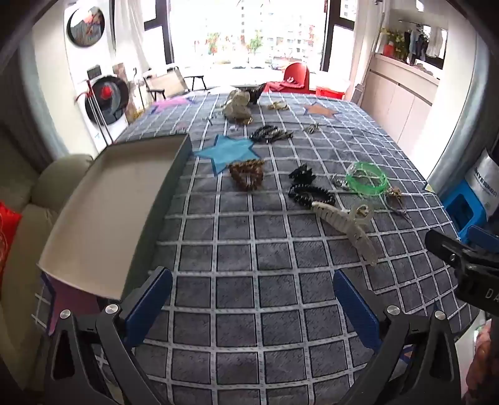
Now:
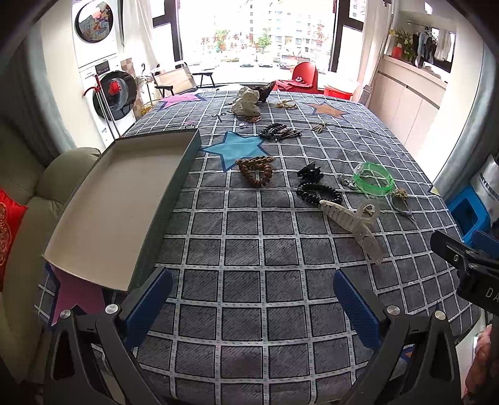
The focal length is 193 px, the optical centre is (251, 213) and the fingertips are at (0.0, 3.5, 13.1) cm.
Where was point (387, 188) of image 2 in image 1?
[381, 187]
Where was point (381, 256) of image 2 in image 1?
[376, 257]
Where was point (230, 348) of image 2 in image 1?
[225, 354]
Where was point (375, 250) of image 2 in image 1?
[370, 251]
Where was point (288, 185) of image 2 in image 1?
[280, 188]
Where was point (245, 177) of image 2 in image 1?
[236, 181]
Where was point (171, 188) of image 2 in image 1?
[162, 193]
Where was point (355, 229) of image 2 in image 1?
[349, 230]
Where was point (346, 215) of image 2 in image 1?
[339, 216]
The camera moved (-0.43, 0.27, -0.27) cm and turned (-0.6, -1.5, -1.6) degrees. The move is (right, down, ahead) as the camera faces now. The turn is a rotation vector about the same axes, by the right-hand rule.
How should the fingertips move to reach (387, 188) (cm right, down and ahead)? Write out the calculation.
Same point in image 1: (381, 187)
Lens distortion: too large to triangulate
Estimated depth ~ 24.3 cm
Right of the camera ~ 21.1 cm
Down from the camera ~ -3.8 cm
From the fingertips = (right, down, depth) - fingertips = (21.1, -3.8, 24.3) - (0.0, 3.5, 13.1) = (21.1, -7.3, 11.2) cm
Between the fingers? no
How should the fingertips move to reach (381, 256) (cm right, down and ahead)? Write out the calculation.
Same point in image 1: (376, 257)
Lens distortion: too large to triangulate
Estimated depth ~ 18.7 cm
Right of the camera ~ 15.4 cm
Down from the camera ~ 5.1 cm
From the fingertips = (right, down, depth) - fingertips = (15.4, 5.1, 18.7) - (0.0, 3.5, 13.1) = (15.4, 1.6, 5.6) cm
Between the fingers? no
